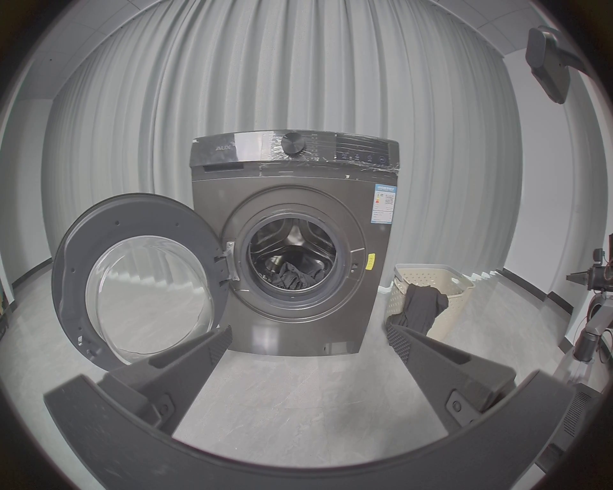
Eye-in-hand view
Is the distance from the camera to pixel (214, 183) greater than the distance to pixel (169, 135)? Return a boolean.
false
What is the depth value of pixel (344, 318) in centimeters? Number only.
57.5
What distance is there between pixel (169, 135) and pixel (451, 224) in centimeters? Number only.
214.8
